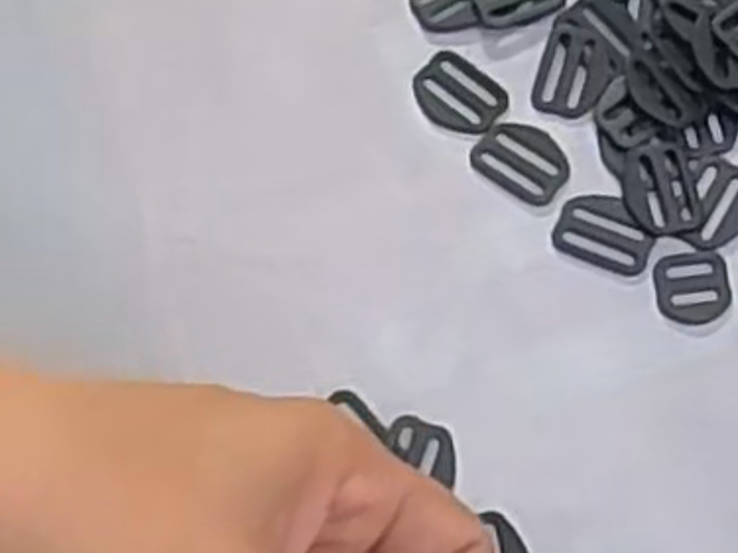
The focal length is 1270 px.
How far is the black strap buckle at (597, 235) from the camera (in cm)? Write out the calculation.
Endpoints: (558, 216), (651, 251)
Real span ≈ 3.3 cm
Apparent span = √((651 − 558)² + (251 − 216)²) = 99 px
Distance from the camera = focal length × real span ÷ apparent span = 1270 × 3.3 ÷ 99 = 42.3 cm
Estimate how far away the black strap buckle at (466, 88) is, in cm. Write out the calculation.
Endpoints: (419, 69), (494, 124)
Real span ≈ 3.2 cm
Apparent span = √((494 − 419)² + (124 − 69)²) = 93 px
Distance from the camera = focal length × real span ÷ apparent span = 1270 × 3.2 ÷ 93 = 43.7 cm
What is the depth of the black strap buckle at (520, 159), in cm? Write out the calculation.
Endpoints: (482, 133), (563, 186)
Real span ≈ 3.3 cm
Apparent span = √((563 − 482)² + (186 − 133)²) = 97 px
Distance from the camera = focal length × real span ÷ apparent span = 1270 × 3.3 ÷ 97 = 43.2 cm
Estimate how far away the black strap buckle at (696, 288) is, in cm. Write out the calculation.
Endpoints: (654, 288), (730, 288)
Real span ≈ 2.5 cm
Apparent span = 730 − 654 = 76 px
Distance from the camera = focal length × real span ÷ apparent span = 1270 × 2.5 ÷ 76 = 41.8 cm
